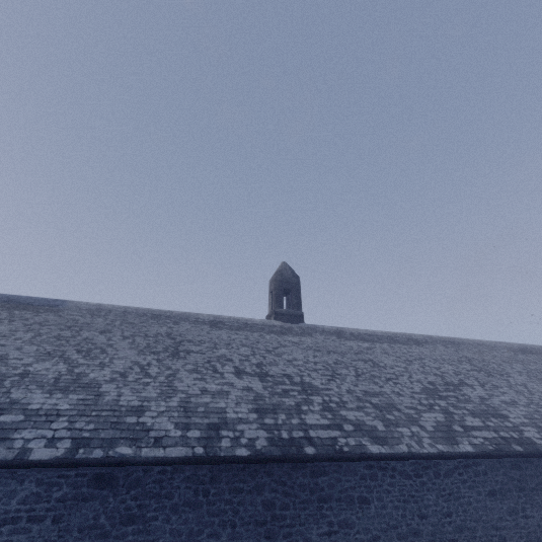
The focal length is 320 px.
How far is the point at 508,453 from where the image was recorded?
36.8 feet

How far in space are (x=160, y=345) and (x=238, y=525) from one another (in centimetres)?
711

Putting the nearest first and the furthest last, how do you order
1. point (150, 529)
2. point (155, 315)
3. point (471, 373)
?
point (150, 529) < point (155, 315) < point (471, 373)

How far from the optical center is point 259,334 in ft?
54.0

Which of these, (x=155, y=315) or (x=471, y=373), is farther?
(x=471, y=373)

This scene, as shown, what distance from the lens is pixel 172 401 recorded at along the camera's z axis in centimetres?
1010

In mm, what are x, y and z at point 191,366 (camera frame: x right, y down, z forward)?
(-3018, 3675, 12207)

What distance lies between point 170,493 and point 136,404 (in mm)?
2752

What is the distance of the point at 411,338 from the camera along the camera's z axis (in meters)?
20.1

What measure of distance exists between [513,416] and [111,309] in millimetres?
18191

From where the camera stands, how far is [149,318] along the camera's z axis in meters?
15.5

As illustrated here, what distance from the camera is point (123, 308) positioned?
51.4ft

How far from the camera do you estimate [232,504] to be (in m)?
8.27

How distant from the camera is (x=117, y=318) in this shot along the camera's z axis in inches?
580

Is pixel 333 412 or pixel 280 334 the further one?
pixel 280 334

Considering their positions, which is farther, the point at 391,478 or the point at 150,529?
the point at 391,478

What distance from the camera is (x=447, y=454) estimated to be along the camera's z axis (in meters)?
10.5

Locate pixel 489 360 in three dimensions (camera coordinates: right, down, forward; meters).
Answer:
(12.71, 5.28, 19.19)

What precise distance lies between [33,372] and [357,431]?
10.5 m

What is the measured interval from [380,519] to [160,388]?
7568 mm

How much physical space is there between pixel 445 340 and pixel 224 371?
1540 centimetres

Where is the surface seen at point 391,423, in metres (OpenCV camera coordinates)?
(4.21, 5.41, 11.43)

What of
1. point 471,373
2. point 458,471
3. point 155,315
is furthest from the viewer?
point 471,373
